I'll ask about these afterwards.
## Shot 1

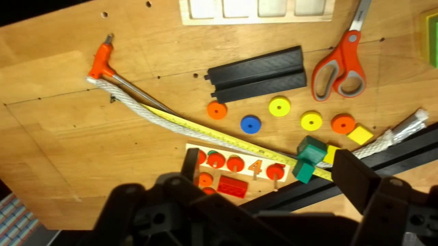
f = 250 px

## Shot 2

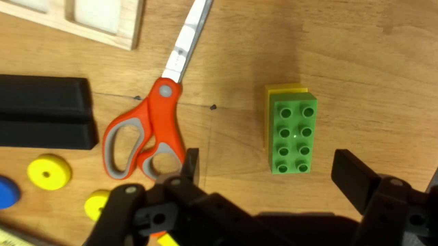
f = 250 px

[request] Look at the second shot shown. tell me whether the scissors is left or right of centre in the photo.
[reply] left
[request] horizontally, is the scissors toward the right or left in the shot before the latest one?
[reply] right
